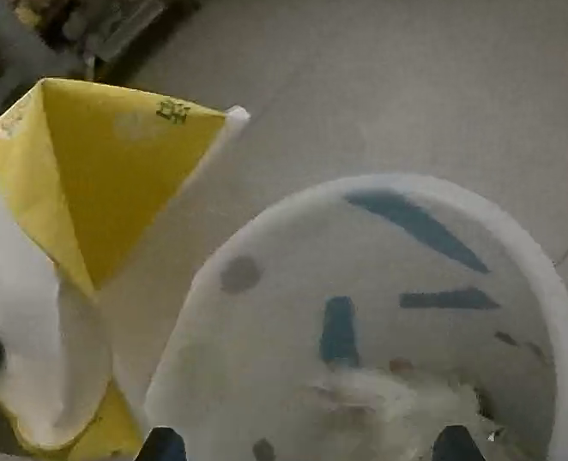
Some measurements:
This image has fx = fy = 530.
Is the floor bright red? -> No, the floor is grey.
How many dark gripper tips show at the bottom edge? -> Two dark gripper tips show at the bottom edge.
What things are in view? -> A round whitish container with blue markings and pale crumpled material, a yellow-and-white folded item, a grey floor, clutter in the corner, and two dark gripper tips.
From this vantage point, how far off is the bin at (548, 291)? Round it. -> 15 centimetres
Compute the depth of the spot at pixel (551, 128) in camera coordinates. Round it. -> 59 centimetres
